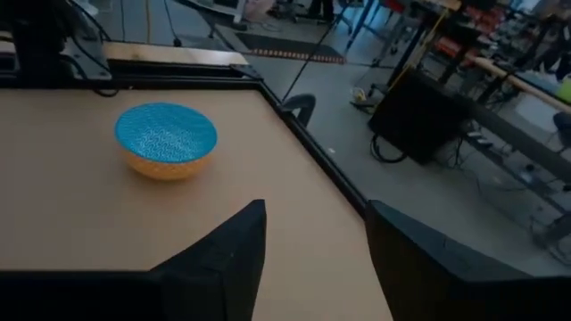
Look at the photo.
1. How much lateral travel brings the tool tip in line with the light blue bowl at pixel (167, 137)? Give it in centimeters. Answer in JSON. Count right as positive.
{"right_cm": -17.9}
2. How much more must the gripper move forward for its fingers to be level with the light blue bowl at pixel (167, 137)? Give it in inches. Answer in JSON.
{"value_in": 11.5}
